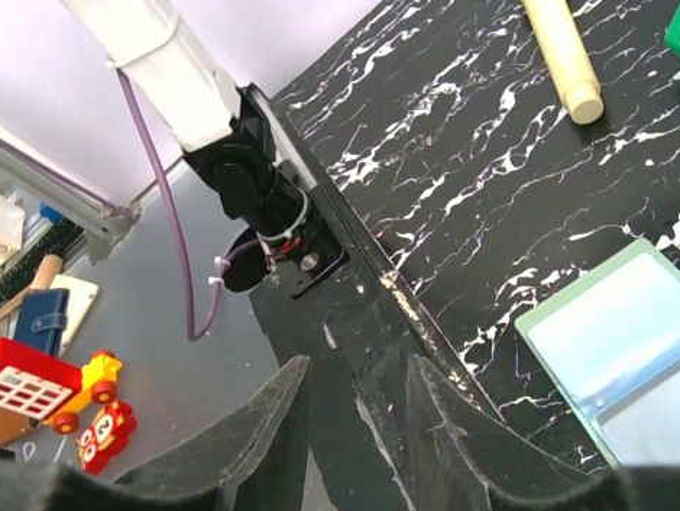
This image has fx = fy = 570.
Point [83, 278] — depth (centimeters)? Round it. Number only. 85
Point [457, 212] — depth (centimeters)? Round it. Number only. 49
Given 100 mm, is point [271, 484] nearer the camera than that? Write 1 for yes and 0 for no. 1
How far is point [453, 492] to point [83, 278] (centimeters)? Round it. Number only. 87
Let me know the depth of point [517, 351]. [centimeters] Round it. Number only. 39
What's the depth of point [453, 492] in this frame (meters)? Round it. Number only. 0.07
